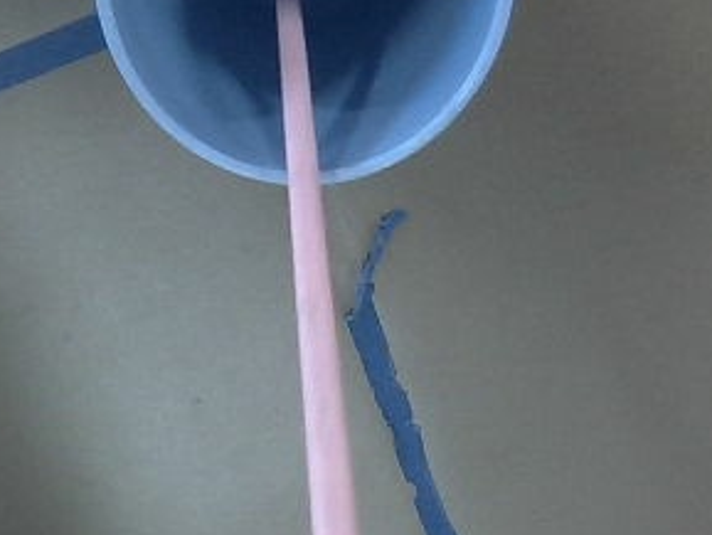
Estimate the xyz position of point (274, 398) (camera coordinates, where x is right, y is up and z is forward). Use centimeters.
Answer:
(-2.6, -4.2, 36.8)

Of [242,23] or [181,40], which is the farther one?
[242,23]

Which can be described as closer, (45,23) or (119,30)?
(119,30)

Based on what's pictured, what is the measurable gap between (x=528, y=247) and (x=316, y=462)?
7.32 inches

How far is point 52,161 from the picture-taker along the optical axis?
337 mm

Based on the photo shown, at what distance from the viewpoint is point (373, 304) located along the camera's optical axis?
0.356 m

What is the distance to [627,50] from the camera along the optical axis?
0.328 metres

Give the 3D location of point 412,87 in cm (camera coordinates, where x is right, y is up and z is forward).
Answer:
(1.2, 3.8, 25.0)

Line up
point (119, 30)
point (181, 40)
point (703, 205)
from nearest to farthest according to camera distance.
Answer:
point (119, 30) → point (181, 40) → point (703, 205)

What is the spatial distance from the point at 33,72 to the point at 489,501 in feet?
0.659

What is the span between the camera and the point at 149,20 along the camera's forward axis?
241 millimetres

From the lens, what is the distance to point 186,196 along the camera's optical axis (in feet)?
1.122

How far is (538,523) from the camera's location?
38.7 cm

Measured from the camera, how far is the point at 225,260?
0.350 metres

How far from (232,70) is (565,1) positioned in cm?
10.3

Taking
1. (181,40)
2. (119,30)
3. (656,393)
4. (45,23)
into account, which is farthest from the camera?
(656,393)

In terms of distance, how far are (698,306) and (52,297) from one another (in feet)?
0.653

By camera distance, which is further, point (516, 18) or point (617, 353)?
point (617, 353)

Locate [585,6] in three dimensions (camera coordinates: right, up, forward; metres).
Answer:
(0.061, 0.070, 0.323)

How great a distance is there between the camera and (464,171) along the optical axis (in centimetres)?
34.0

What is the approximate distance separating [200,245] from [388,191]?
0.193ft

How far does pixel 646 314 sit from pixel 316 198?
0.562 feet

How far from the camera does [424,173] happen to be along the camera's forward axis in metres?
0.341
